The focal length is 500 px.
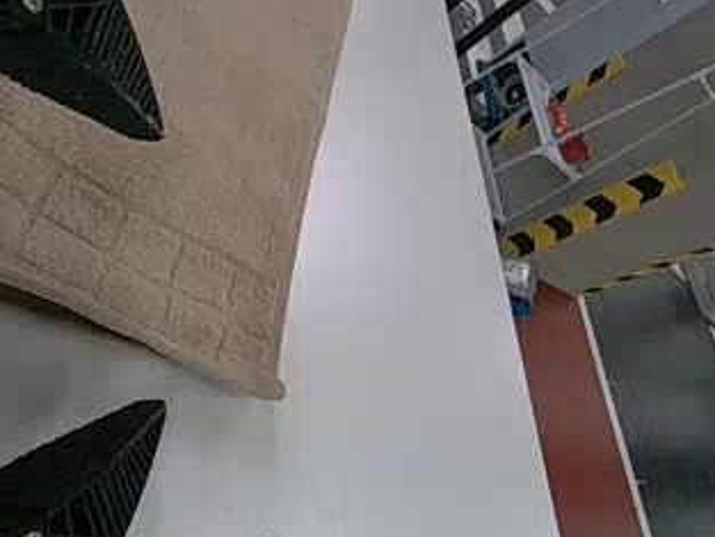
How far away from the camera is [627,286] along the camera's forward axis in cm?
375.6

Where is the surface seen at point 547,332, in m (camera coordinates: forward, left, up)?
(2.452, -0.945, -0.318)

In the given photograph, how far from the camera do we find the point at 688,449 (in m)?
3.265

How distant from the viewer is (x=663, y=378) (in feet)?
11.398

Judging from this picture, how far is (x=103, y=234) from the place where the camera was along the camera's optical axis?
213 millimetres

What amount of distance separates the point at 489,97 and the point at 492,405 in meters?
2.685

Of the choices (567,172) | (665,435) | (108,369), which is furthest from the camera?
(665,435)

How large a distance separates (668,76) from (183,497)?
8.092ft

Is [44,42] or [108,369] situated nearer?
[44,42]

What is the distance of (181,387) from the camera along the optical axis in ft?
0.700

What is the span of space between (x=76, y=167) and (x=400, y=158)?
263mm

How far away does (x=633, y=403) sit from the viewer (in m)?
2.855

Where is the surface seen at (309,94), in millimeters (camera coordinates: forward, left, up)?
(350, 34, 123)

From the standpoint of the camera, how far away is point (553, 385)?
7.475 ft

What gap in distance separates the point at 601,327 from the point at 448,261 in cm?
293.5

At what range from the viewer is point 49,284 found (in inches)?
7.11

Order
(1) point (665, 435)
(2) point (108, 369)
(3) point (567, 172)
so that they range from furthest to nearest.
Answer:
(1) point (665, 435)
(3) point (567, 172)
(2) point (108, 369)

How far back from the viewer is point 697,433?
11.658 ft

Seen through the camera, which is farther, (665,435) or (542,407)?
(665,435)

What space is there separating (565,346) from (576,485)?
70.8 cm

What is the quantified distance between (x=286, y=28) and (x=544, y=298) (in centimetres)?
247.5

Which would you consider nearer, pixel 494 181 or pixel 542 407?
pixel 542 407

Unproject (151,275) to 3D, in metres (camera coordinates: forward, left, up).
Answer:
(0.221, 0.091, -0.003)
